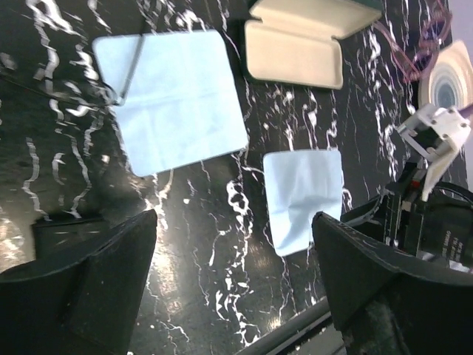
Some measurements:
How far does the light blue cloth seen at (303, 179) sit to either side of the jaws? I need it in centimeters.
Right by 9.0 centimeters
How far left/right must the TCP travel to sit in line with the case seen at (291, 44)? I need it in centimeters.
Right by 7.0 centimeters
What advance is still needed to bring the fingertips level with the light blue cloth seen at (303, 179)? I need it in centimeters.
~17.3 centimeters
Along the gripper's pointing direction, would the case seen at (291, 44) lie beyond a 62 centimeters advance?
No
